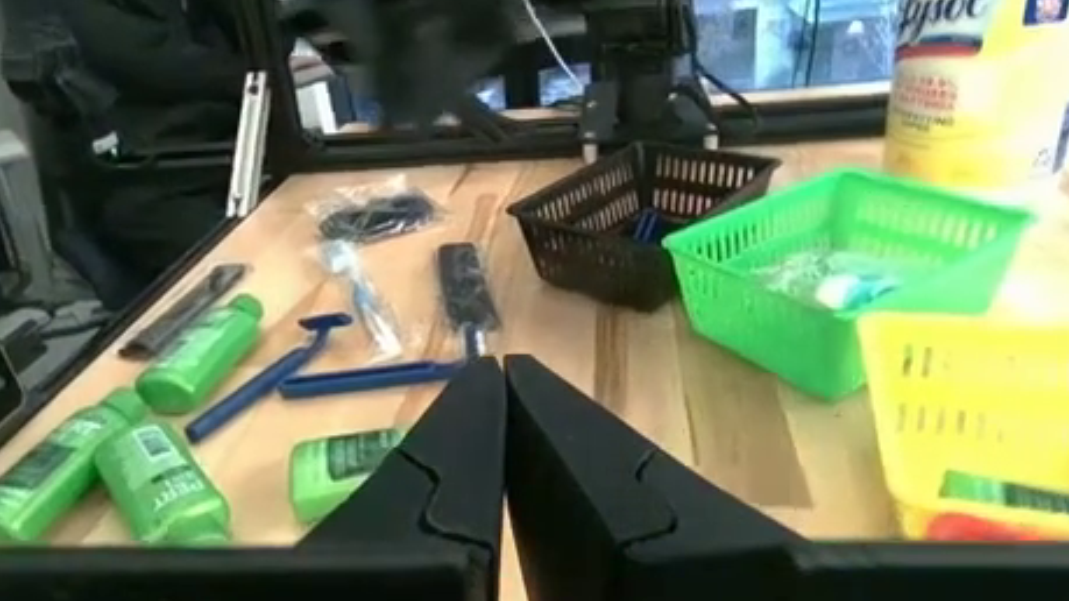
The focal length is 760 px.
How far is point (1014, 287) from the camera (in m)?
0.412
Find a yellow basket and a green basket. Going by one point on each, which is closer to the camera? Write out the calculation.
Yellow basket: pixel (1021, 404), depth ≈ 28.7 cm
Green basket: pixel (860, 213), depth ≈ 44.7 cm
Depths: 28.7 < 44.7
Answer: yellow basket
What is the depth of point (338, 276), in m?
0.540
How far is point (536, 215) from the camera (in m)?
0.467
